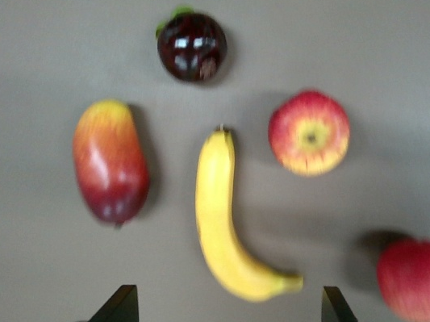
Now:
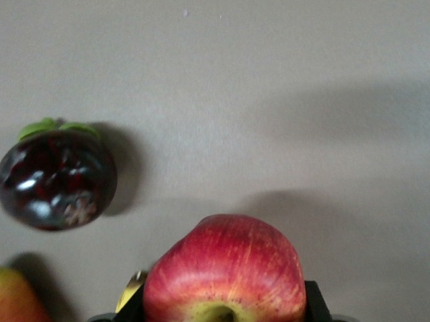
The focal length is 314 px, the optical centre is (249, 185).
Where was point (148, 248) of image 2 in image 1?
[224, 116]
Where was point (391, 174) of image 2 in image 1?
[391, 96]
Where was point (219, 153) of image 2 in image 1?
[290, 60]
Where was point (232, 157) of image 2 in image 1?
[297, 65]
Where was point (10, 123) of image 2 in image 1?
[145, 7]
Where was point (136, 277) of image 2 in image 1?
[220, 127]
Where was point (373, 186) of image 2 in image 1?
[378, 101]
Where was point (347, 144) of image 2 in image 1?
[370, 71]
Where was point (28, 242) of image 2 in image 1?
[135, 96]
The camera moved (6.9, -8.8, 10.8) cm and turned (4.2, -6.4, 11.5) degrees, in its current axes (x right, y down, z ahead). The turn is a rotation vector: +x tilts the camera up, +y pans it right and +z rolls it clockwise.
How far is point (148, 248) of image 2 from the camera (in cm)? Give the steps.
Same point in image 1: (224, 116)
Lens distortion: small
Corrected for the turn = (224, 116) rotated by (-4.2, 6.4, -11.5) degrees = (248, 143)
Shift in y = 143 - 248 = -105 px
Pixels from centre = 143 - 185 = -42 px
Depth = (focal length * move down - pixels from centre * move ahead) / shift = (314 * (-8.8) - (-42) * 10.8) / (-105) = (-2763.2 - (-453.6)) / (-105) = -2309.6 / (-105) = 22.0 cm
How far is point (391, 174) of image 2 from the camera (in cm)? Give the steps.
Same point in image 1: (391, 96)
Lens distortion: small
Corrected for the turn = (391, 96) rotated by (-4.2, 6.4, -11.5) degrees = (412, 85)
Shift in y = 85 - 174 = -89 px
Pixels from centre = 85 - 185 = -100 px
Depth = (focal length * move down - pixels from centre * move ahead) / shift = (314 * (-8.8) - (-100) * 10.8) / (-89) = (-2763.2 - (-1080)) / (-89) = -1683.2 / (-89) = 18.9 cm
